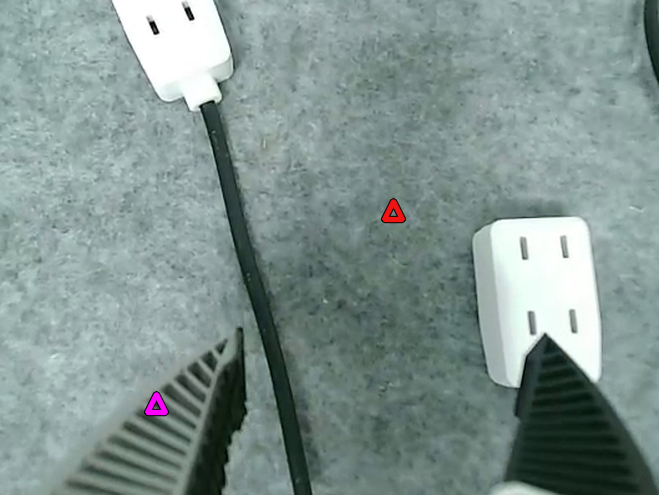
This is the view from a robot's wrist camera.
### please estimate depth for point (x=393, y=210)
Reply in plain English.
About 18.6cm.

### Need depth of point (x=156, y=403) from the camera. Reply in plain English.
It's 9.8cm away.

